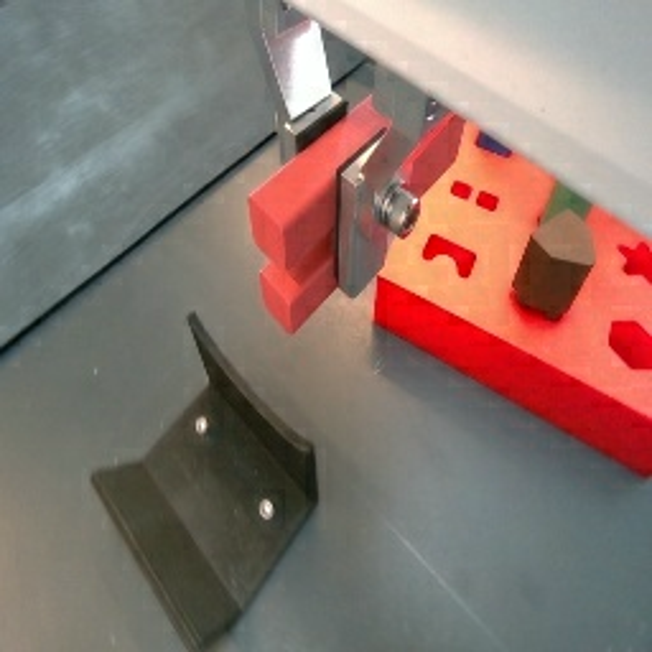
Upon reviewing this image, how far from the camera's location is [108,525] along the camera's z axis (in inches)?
11.56

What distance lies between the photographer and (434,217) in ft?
1.177

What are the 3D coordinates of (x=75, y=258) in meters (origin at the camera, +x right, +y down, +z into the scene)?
(-0.243, -0.050, 0.393)

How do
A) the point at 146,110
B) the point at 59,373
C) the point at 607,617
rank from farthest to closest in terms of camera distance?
the point at 146,110 > the point at 59,373 > the point at 607,617

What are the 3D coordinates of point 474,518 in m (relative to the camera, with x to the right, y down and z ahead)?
(0.114, 0.105, 0.287)

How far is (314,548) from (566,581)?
17.1 cm

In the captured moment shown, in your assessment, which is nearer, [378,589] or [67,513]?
[378,589]

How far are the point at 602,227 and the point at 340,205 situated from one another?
1.075 feet

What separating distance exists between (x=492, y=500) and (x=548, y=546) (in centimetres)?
4.1

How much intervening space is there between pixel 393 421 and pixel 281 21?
0.252m

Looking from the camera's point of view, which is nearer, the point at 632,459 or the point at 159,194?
the point at 632,459

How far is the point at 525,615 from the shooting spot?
0.257 m

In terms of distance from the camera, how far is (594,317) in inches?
11.92

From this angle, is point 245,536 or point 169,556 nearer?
point 169,556

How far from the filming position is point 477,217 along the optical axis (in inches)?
14.08

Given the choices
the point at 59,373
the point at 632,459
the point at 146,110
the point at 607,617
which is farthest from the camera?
the point at 146,110

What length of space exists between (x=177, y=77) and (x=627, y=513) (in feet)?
1.722

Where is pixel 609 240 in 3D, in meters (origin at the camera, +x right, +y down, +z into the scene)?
(0.251, -0.055, 0.338)

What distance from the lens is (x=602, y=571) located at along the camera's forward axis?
0.268 meters

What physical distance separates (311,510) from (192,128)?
13.72 inches

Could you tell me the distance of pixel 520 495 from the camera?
0.961 feet

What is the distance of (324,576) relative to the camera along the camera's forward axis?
27.3 cm

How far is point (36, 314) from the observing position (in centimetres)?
37.7
